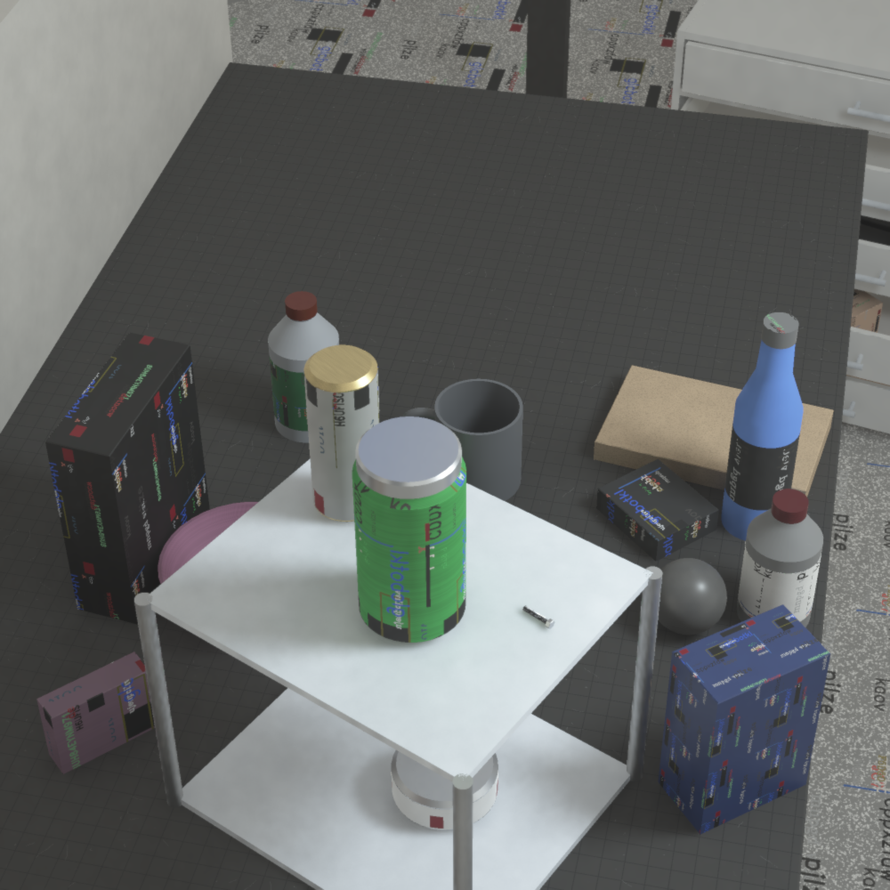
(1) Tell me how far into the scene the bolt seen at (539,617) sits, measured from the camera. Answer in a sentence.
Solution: The camera is 4.3 ft from the bolt seen at (539,617).
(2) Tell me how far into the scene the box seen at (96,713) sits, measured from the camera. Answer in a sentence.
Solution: The camera is 4.9 ft from the box seen at (96,713).
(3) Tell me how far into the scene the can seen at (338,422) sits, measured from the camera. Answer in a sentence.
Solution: The camera is 4.4 ft from the can seen at (338,422).
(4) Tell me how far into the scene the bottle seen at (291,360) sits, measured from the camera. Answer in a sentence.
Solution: The camera is 5.8 ft from the bottle seen at (291,360).
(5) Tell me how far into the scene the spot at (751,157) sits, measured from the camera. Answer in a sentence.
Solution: The camera is 7.3 ft from the spot at (751,157).
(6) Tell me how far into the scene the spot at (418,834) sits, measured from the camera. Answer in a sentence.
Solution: The camera is 4.8 ft from the spot at (418,834).
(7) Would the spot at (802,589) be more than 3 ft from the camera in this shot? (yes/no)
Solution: yes
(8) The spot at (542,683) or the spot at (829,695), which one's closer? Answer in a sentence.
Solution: The spot at (542,683) is closest.
